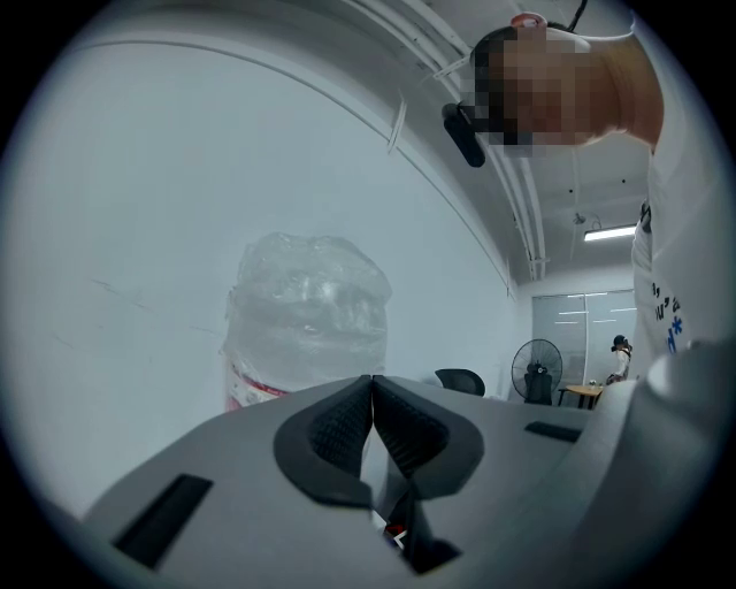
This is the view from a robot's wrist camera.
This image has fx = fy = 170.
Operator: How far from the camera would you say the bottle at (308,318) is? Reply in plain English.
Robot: The z-distance from the camera to the bottle at (308,318) is 0.171 m.
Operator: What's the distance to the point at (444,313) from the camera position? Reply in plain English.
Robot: From where the picture was taken, the point at (444,313) is about 0.836 m away.
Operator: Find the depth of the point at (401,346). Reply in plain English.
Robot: The point at (401,346) has a depth from the camera of 0.622 m.
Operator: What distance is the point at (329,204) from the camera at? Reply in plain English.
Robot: Relative to the camera, the point at (329,204) sits at a depth of 0.484 m.
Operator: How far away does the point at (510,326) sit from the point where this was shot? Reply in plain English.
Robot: The camera is separated from the point at (510,326) by 2.061 m.
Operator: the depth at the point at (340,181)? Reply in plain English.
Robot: From the lens, the point at (340,181) is about 0.515 m away.
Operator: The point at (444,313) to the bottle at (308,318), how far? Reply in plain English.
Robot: Going straight from the point at (444,313) to the bottle at (308,318) covers 0.804 m.
